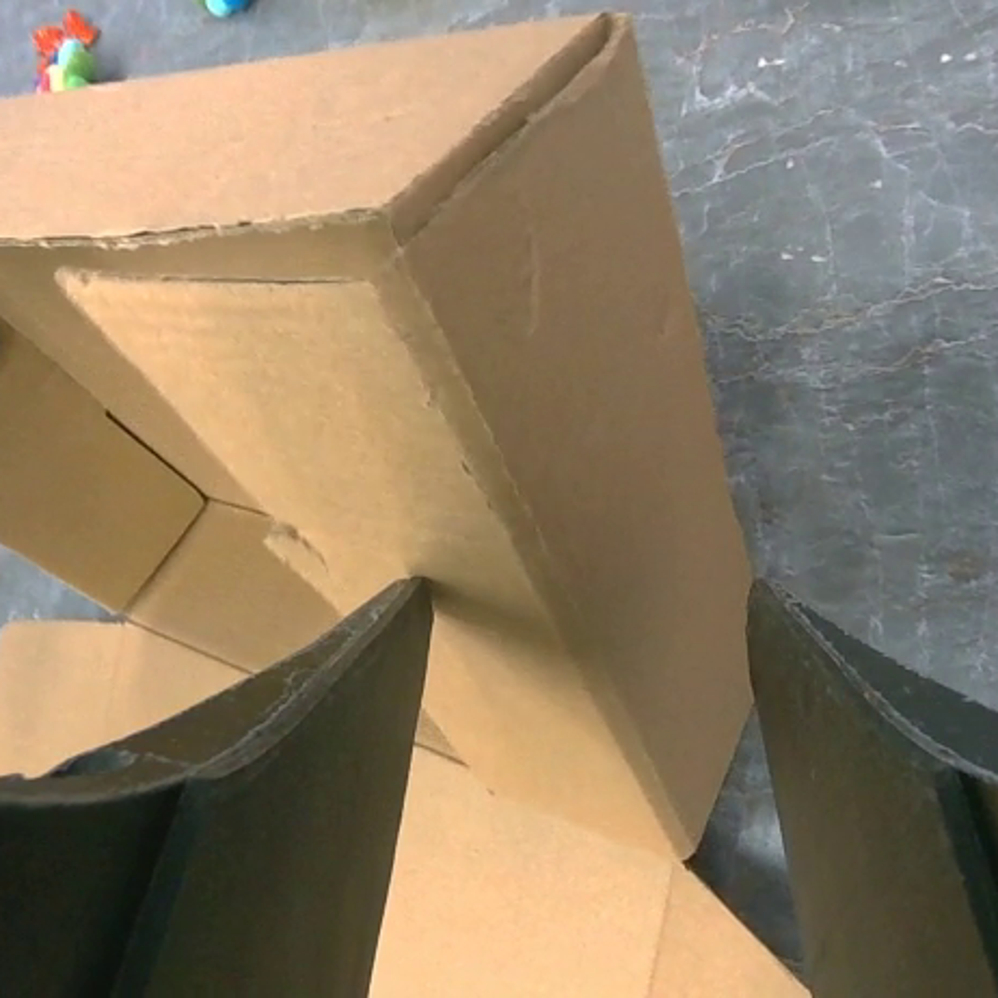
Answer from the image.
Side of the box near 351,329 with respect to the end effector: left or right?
left
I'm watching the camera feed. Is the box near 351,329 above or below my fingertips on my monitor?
above
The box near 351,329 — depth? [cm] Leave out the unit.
10.2
